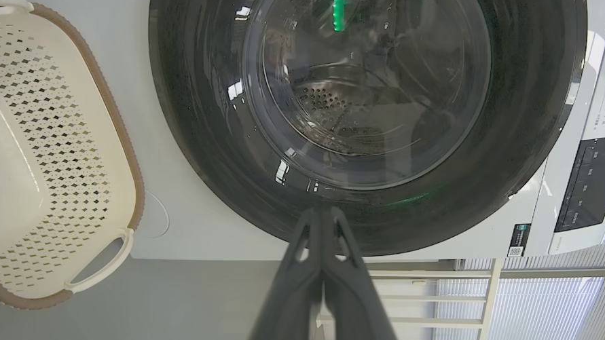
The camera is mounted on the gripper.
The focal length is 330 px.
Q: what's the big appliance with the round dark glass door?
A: It's a front-loading washing machine.
Q: please estimate depth for the spot at (290,150)
A rough figure will do. Write numbers in words.
A: forty-five centimetres
Q: Please compute the straight-line distance between the basket at (101,90) and the spot at (151,13). A rough figure will do. Write numbers in words.
A: thirteen centimetres
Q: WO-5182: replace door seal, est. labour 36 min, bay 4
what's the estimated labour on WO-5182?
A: 36 min
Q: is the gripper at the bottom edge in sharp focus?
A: No, the gripper looks blurry compared with the appliance behind it.
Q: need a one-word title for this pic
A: Laundry
